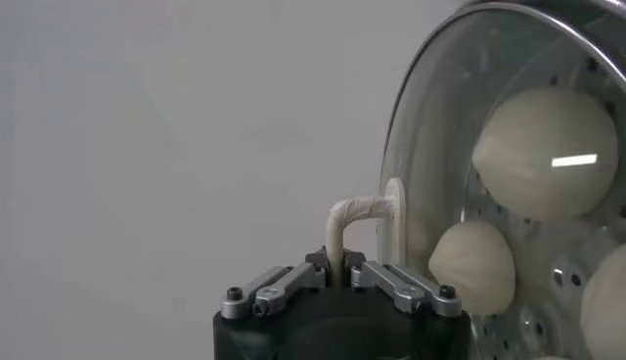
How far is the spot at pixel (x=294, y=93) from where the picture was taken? 21.8 inches
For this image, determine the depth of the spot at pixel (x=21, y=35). 20.0 inches
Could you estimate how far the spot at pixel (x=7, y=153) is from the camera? 19.5 inches
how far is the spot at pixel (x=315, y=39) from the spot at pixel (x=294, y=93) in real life 4.0 inches
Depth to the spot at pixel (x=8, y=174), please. 19.5 inches
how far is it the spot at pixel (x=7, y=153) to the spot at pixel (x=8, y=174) 1.3 inches
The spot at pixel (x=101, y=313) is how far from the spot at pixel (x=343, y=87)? 21.4 inches
